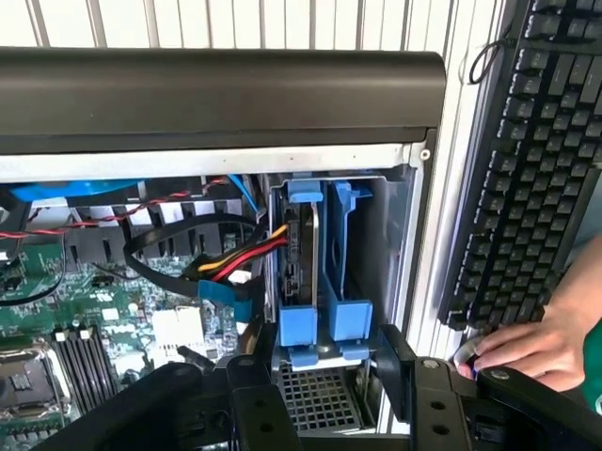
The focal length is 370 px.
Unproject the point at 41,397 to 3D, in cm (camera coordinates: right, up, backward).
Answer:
(-26.3, -17.1, -37.1)

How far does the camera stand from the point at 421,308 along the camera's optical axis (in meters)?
0.435

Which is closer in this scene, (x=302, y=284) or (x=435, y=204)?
(x=302, y=284)

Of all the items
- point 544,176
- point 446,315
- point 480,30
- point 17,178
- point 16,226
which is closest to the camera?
point 17,178

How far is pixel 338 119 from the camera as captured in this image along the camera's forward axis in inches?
6.15

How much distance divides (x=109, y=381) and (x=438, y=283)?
370mm

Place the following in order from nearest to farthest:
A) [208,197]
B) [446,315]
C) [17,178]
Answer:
[17,178]
[208,197]
[446,315]

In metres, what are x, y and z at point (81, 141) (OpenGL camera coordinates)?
(-0.087, 0.035, -0.145)

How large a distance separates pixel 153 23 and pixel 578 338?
21.80 inches

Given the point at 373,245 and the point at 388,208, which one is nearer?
the point at 388,208

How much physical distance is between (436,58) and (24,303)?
361mm

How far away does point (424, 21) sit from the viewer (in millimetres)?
308

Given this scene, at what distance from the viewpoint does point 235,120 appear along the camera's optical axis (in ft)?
0.492

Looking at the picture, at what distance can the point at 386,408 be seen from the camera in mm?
240

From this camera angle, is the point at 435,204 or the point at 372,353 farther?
the point at 435,204

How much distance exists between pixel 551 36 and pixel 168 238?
33.8cm

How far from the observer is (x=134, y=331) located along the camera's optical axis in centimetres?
36.1

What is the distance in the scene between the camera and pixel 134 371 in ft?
1.236

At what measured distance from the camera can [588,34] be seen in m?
0.298

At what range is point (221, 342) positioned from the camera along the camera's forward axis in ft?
1.254

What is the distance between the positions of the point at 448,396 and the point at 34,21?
349 millimetres

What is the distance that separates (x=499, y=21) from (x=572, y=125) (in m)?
0.115

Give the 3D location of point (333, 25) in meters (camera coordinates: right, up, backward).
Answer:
(0.027, 0.167, -0.300)
